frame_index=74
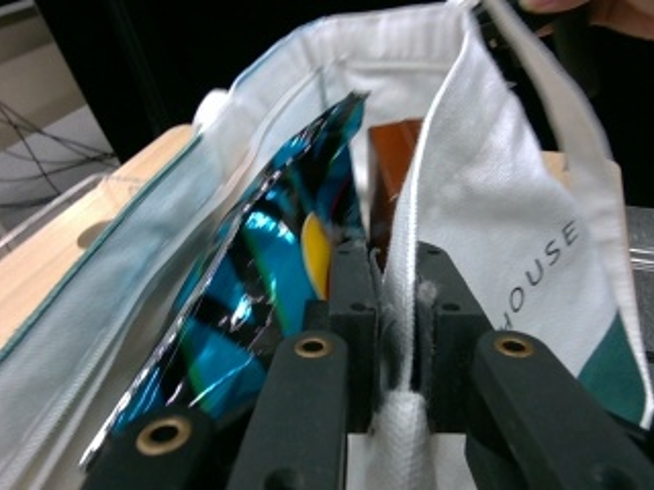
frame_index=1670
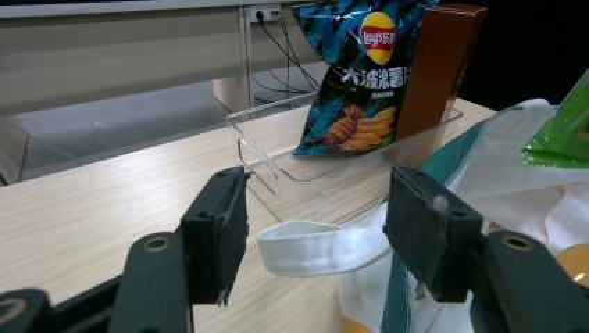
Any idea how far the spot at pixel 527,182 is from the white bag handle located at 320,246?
Roughly 22.3 centimeters in a straight line.
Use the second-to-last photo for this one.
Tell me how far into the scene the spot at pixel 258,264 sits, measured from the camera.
About 14.1 centimeters.
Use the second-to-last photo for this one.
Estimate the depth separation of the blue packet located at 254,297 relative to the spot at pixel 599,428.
The blue packet located at 254,297 sits 8.1 centimeters further back.
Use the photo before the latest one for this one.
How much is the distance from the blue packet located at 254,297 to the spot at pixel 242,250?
The distance is about 1.7 centimeters.
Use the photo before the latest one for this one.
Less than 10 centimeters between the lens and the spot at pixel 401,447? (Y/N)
Y
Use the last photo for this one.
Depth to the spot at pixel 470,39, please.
Around 30.5 centimeters.
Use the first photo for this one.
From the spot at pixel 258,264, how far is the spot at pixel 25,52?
Roughly 169.7 centimeters in a straight line.
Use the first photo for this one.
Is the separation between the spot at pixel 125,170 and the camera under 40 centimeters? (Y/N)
N
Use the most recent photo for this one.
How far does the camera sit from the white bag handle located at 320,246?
The depth is 17.6 centimeters.
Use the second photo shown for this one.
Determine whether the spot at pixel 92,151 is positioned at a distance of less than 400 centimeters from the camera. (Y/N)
Y
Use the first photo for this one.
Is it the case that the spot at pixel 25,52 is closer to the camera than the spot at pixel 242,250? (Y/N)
N
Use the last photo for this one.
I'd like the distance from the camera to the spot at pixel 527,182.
Estimated at 27.3 centimeters.
